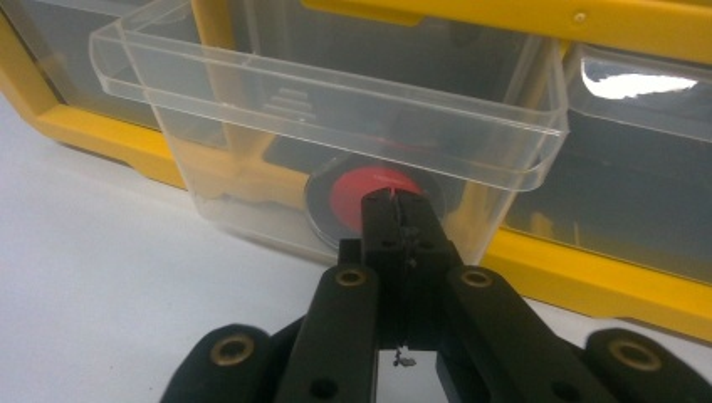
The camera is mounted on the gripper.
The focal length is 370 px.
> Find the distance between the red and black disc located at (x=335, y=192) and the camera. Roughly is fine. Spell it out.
Fourteen centimetres.
